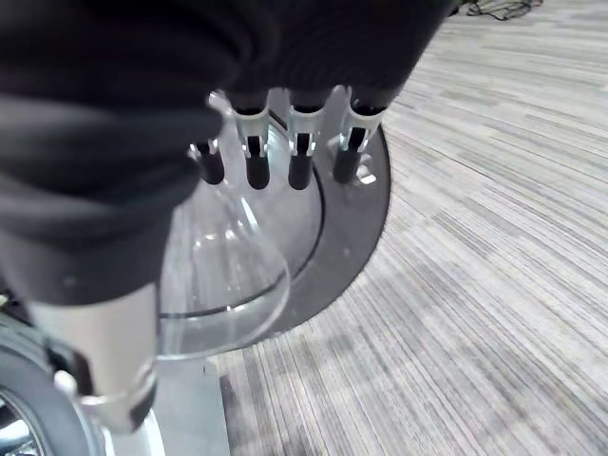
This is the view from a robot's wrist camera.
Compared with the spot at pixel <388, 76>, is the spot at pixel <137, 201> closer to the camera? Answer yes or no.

yes

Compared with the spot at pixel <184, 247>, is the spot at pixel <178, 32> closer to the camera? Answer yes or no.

yes

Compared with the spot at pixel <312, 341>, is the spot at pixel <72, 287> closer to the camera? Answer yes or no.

yes

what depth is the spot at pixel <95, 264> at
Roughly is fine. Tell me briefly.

Somewhere near 64 mm.

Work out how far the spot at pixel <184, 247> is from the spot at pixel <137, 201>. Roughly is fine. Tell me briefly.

Just about 216 mm.

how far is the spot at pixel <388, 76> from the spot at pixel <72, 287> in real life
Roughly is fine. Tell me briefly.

Estimated: 94 mm.

